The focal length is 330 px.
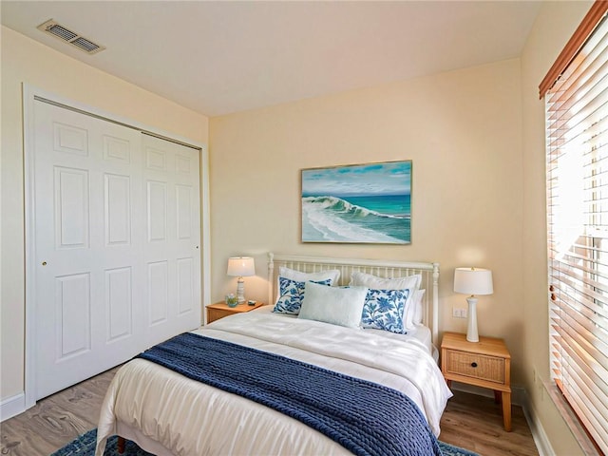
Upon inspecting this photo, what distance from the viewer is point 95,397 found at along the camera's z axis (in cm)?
262

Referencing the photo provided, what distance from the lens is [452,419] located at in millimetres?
2346

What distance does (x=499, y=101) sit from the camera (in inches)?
105

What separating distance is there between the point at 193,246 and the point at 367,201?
7.10 ft

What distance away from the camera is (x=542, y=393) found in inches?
78.9

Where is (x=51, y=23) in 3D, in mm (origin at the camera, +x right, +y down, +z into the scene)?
(-1727, -1402, 2246)

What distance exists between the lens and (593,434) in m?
1.33

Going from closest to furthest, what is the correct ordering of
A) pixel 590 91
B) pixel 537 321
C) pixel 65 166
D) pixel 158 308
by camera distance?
pixel 590 91 < pixel 537 321 < pixel 65 166 < pixel 158 308

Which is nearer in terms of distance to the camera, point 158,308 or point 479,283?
point 479,283

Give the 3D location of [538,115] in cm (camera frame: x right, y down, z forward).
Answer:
(152, -73, 212)

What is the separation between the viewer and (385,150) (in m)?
3.10

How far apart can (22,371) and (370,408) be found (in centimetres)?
260

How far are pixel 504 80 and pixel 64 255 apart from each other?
12.7 feet

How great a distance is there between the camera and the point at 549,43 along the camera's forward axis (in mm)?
1874

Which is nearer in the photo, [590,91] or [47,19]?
[590,91]

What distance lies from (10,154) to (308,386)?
2617 mm

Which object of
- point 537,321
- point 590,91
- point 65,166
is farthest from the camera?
point 65,166

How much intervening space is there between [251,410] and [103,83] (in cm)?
305

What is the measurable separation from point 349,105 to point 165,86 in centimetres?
182

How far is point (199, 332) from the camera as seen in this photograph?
2.37 meters

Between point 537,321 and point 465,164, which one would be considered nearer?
point 537,321

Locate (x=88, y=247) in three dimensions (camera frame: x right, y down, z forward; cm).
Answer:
(-190, 17, 289)

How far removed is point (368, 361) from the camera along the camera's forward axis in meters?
1.85
